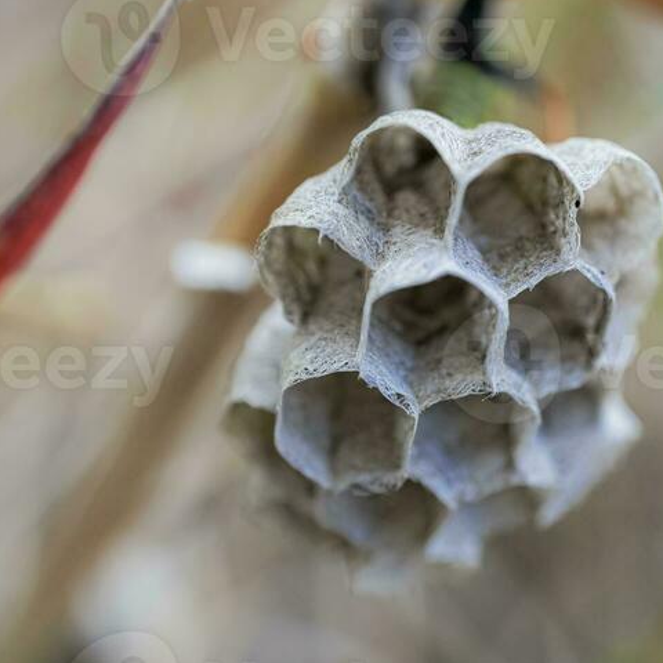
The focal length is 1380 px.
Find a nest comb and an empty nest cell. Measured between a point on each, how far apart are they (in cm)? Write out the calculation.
Nest comb: at (446, 334), depth ≈ 5.5 cm
Empty nest cell: at (344, 434), depth ≈ 5.7 cm
Gap in the image plane ≈ 0.6 cm
Depth gap = 5.7 - 5.5 = 0.2 cm
Straight-line distance = sqrt(gap in the image plane^2 + depth gap^2) = sqrt(0.6^2 + 0.2^2) = 0.6 cm
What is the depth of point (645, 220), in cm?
5.4
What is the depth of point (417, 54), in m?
0.06
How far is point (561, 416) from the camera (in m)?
0.06
